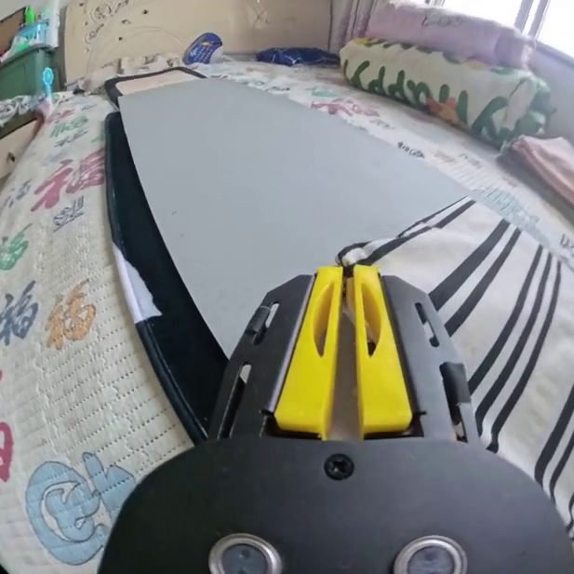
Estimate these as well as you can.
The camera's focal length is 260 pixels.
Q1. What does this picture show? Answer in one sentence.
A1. A black gripper with yellow fingers is at the edge of a striped cloth, beside a large flat grey surface on a bed.

Q2. How much larger is the depth of the spot at (x=355, y=213) than that of the spot at (x=213, y=300)? A rough figure will do.
A2. About 0.09m

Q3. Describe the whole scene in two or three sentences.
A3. The view looks across a bed covered with a pale quilt decorated with colourful Chinese characters. A large flat grey surface with dark material along its left side lies on the bed, and a white cloth with black stripes is at the right. Bulky rolled or folded bedding sits near the window, and a pale headboard is at the far end.

Q4. Which sits further from the lens, the grey folding board @ (x=268, y=179) or the spot at (x=448, y=287)?
A4. The grey folding board @ (x=268, y=179)

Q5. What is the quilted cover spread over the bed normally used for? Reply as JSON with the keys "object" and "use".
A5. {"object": "quilted bed cover", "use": "covering and protecting a bed and making it comfortable"}

